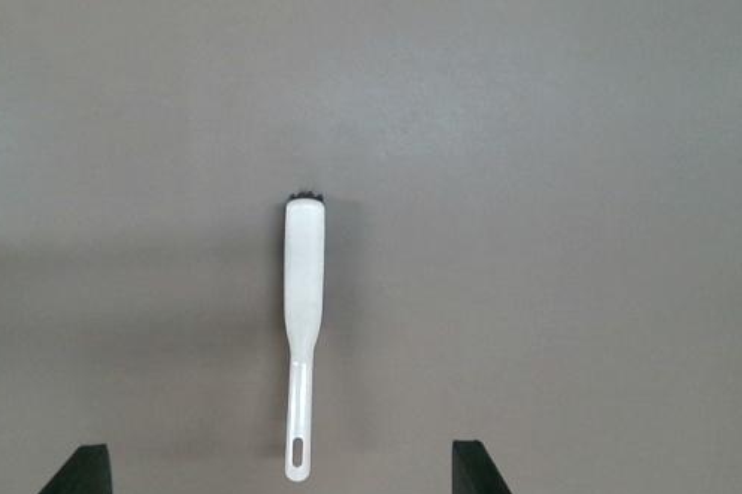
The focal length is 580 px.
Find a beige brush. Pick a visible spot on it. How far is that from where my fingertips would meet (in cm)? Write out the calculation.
Where the fingertips would meet: at (282, 451), depth ≈ 16.4 cm
Beige brush: at (303, 300), depth ≈ 57.2 cm
Ahead = object depth - fingertip depth = 57.2 - 16.4 = 40.8 cm
Right of the fingertips ≈ -0.5 cm
Down from the fingertips ≈ -0.1 cm
Straight-line distance = √(ahead² + right² + down²) = √(40.8² + (-0.5)² + (-0.1)²) = 40.8 cm
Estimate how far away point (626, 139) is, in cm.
59.5
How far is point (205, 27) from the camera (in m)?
0.584
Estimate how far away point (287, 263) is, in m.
0.576
